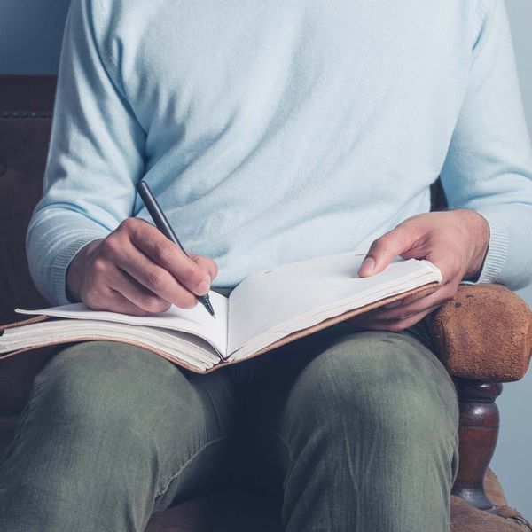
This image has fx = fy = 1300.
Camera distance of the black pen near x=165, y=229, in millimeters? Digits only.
1102

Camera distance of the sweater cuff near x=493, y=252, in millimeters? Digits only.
1233

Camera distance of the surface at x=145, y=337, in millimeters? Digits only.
1028

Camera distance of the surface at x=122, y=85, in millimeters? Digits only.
1321

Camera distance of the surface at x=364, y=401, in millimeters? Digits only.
953

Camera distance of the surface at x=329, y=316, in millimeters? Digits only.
992

